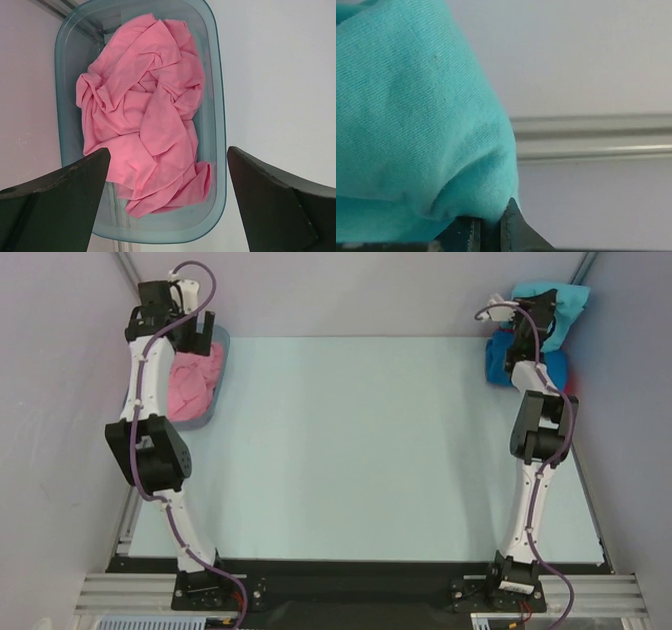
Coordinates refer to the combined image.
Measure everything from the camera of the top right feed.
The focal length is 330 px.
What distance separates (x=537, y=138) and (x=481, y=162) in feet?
0.743

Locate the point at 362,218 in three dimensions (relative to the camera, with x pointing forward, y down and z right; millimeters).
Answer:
(144, 42, -65)

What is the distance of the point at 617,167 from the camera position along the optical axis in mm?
379

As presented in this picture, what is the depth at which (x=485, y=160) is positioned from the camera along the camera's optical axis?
0.130m

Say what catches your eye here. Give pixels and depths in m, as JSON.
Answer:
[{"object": "teal cloth t-shirt", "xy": [366, 116], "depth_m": 0.117}]

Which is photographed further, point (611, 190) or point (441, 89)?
point (611, 190)

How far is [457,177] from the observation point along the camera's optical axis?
0.126 m

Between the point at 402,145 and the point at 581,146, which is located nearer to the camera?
the point at 402,145

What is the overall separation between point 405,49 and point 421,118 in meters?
0.026

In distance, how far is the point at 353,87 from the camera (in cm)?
11.3

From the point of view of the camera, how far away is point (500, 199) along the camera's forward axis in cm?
12.2

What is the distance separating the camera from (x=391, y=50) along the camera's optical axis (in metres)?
0.116

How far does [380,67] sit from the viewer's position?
11.6 cm

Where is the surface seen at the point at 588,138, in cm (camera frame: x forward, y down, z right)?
(36.2, 1.5, 9.3)

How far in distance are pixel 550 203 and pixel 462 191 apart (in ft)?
0.837

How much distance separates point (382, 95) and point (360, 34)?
0.072 ft

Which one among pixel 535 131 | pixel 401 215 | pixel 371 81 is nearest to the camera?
pixel 371 81

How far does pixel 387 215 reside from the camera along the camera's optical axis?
14.7 cm
